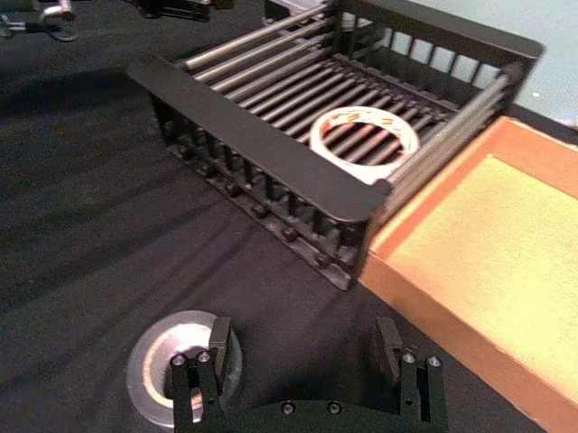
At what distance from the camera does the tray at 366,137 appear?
Approx. 13.2 inches
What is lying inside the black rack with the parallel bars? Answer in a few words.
A white roll of tape
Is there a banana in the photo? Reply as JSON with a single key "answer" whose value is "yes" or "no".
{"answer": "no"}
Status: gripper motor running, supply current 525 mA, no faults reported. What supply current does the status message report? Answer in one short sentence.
The reported supply current is 525 mA.
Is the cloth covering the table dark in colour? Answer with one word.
Yes
